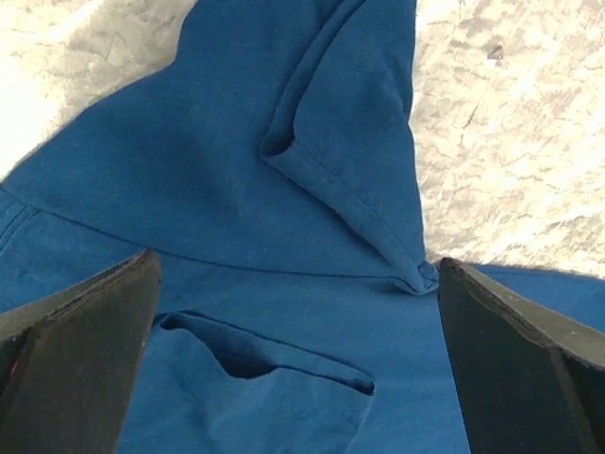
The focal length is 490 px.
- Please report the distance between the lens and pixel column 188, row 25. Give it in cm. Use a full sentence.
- Relative to the camera, pixel column 188, row 25 sits at a depth of 17.9 cm.
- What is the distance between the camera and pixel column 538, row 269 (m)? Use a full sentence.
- The depth of pixel column 538, row 269 is 0.328 m.
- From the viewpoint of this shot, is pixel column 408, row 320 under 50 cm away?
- Yes.
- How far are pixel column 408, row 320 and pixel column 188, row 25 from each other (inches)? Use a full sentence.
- The segment joining pixel column 408, row 320 and pixel column 188, row 25 has a length of 8.3 in.
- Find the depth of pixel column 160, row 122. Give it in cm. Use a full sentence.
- Pixel column 160, row 122 appears at a camera distance of 19.1 cm.
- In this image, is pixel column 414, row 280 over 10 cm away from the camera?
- Yes.
